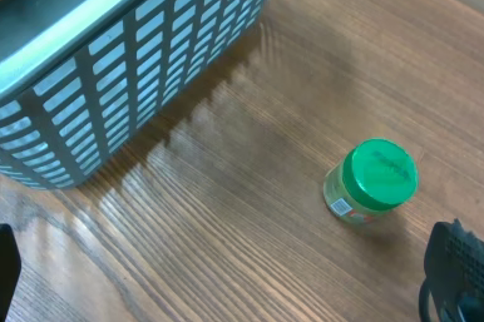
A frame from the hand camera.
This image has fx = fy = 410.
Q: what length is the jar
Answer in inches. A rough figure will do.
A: about 4in
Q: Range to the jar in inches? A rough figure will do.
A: about 15in
